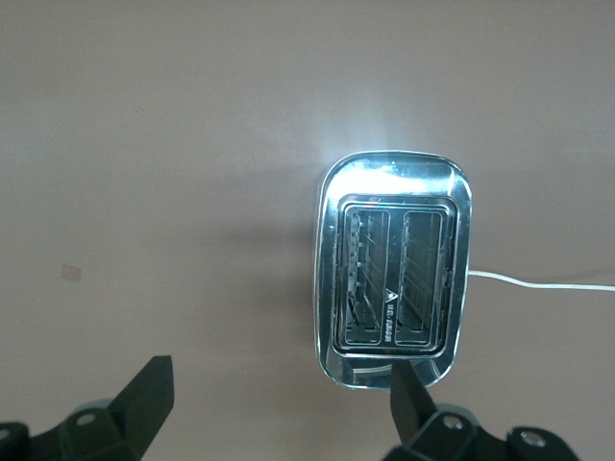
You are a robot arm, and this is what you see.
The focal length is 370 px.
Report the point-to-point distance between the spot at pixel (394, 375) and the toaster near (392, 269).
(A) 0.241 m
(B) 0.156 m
A
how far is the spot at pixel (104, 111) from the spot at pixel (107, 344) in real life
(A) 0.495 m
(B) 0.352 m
B
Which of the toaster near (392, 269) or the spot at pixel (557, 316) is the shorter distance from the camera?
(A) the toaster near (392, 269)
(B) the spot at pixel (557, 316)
A
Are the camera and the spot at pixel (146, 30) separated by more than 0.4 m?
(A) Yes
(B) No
A
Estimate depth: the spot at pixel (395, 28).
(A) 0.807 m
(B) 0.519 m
B
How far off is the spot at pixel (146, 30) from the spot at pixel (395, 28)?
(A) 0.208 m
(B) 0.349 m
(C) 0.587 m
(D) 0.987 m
B
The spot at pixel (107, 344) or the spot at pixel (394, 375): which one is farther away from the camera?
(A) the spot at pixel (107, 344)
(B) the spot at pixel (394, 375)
A
